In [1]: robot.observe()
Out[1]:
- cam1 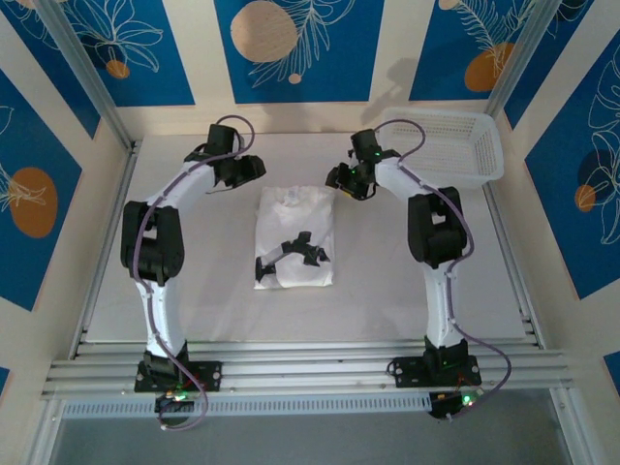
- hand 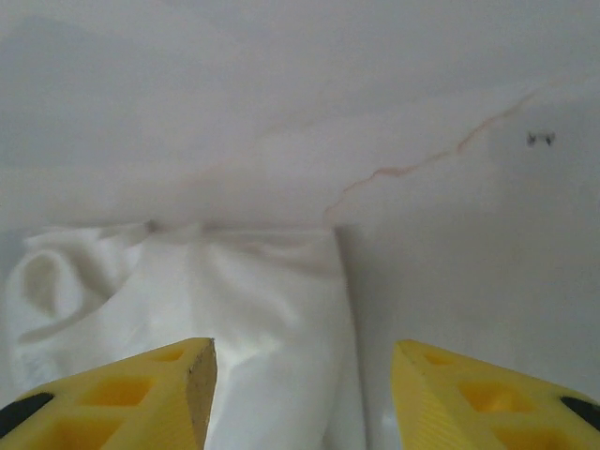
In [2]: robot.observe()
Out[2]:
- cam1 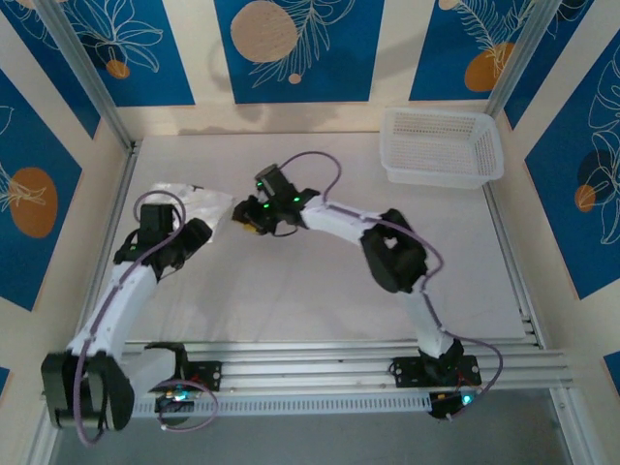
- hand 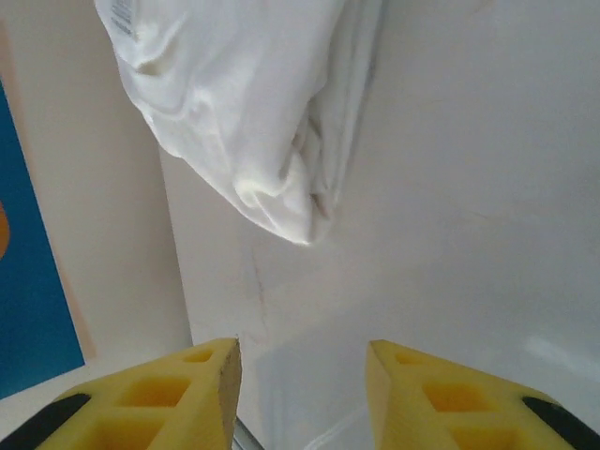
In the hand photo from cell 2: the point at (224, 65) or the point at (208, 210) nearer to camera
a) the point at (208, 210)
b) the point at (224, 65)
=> b
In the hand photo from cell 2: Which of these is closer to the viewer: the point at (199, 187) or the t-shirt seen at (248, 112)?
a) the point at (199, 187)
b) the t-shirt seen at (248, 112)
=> b
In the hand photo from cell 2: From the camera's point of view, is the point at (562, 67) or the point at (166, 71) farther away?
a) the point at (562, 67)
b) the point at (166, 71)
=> b
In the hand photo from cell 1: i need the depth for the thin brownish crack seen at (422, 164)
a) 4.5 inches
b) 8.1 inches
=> a
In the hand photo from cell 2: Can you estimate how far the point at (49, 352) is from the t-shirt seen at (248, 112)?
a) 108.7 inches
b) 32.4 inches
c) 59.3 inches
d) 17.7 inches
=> d
